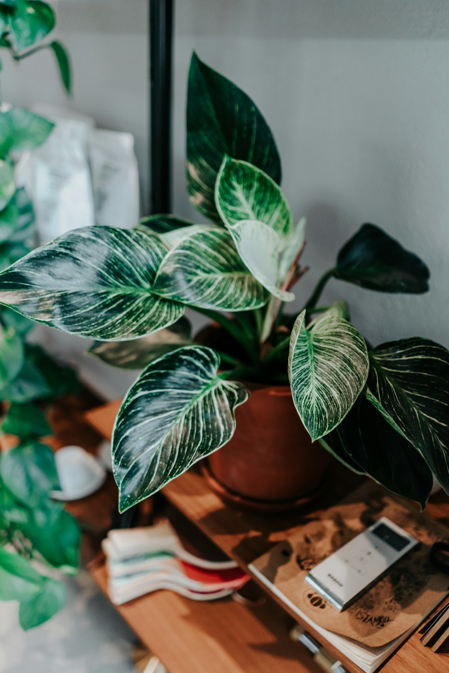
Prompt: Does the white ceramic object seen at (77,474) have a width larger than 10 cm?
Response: Nope.

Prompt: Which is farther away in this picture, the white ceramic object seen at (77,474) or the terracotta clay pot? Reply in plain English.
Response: Probably the white ceramic object.

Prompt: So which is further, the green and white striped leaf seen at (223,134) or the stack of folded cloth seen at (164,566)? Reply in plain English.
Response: Looks like the stack of folded cloth.

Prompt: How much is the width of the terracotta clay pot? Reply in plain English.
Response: Best guess: 12 cm.

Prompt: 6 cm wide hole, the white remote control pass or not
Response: Yep.

